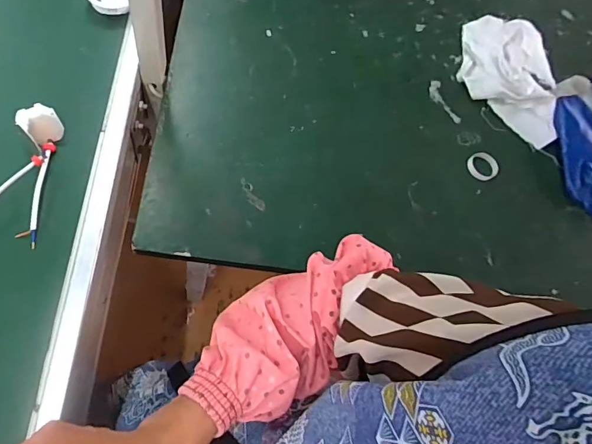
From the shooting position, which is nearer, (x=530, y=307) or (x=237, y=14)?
(x=530, y=307)

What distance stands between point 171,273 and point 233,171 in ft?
2.151

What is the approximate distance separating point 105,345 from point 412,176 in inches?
34.12

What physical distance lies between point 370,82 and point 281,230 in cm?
26.9

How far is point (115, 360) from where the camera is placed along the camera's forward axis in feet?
3.418

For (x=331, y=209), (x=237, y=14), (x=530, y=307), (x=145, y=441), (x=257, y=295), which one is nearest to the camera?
(x=530, y=307)

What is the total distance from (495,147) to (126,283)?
882 millimetres

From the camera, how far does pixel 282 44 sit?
1.983ft

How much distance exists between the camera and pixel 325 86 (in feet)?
1.945

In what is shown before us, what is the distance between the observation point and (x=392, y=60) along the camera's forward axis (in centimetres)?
63.3

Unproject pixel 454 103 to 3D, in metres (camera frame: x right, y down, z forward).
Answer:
(0.223, -0.174, 0.627)

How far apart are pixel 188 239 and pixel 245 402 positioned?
20.9 cm

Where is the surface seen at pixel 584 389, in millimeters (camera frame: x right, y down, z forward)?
(113, 66, 195)

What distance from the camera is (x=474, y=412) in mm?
214

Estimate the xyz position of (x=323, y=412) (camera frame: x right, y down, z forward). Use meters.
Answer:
(0.016, 0.132, 0.315)

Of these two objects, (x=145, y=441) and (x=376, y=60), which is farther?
(x=376, y=60)

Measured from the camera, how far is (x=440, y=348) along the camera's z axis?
0.260 m

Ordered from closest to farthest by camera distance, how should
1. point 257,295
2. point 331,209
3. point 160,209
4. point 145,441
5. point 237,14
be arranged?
point 145,441, point 257,295, point 160,209, point 331,209, point 237,14

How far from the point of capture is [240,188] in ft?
1.699

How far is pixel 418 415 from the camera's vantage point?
238mm

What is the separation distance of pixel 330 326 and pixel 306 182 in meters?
0.227

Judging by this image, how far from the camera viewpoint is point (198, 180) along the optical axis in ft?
1.678
